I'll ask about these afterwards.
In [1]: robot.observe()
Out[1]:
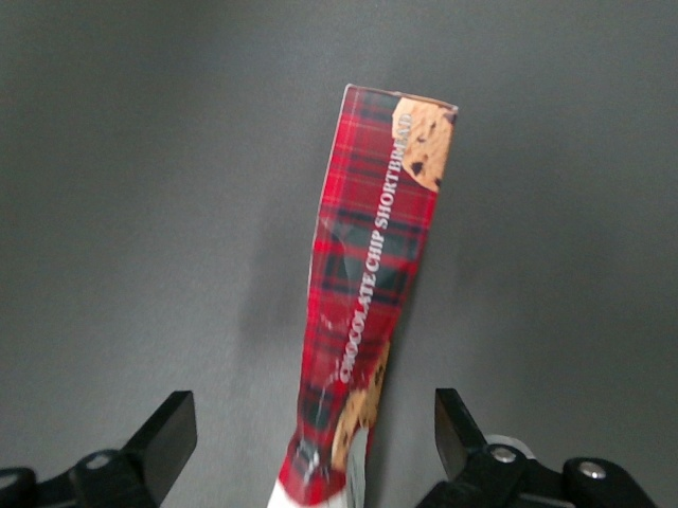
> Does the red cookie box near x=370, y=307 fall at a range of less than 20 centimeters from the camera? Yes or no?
Yes
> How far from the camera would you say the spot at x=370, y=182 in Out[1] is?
12.6 centimeters
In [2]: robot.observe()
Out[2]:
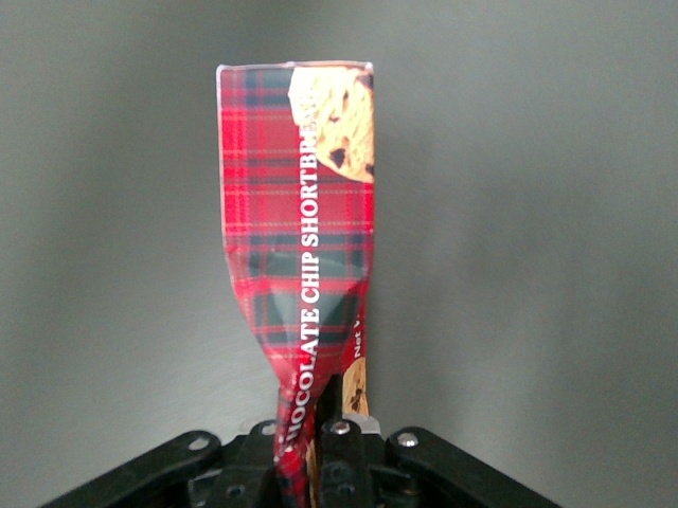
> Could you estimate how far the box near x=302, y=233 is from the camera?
10.0 centimeters
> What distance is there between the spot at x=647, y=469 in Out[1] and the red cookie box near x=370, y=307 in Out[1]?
17.8 centimeters
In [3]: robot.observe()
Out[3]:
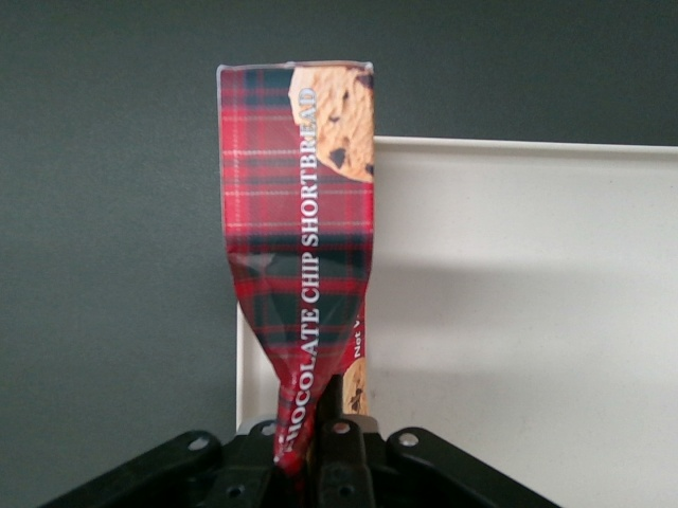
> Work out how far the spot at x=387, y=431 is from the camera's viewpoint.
21.9 centimeters
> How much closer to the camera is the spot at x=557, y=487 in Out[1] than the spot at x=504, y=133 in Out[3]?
11.9 centimeters
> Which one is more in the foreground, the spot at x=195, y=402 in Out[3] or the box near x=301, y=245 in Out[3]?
The box near x=301, y=245 in Out[3]
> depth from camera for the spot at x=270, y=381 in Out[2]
19.1 centimeters
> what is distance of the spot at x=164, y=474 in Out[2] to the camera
9.7 centimeters
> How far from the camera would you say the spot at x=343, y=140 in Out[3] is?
10.3 centimeters
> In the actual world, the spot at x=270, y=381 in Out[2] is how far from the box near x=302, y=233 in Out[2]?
11.3 centimeters
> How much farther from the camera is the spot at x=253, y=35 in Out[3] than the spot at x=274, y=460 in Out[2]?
11.4 centimeters
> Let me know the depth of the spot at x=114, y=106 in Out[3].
21.4 centimeters
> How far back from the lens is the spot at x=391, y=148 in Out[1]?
12.4 centimeters
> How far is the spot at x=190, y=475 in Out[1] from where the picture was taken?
20.0 centimeters
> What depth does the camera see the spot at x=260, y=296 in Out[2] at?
10.0 centimeters
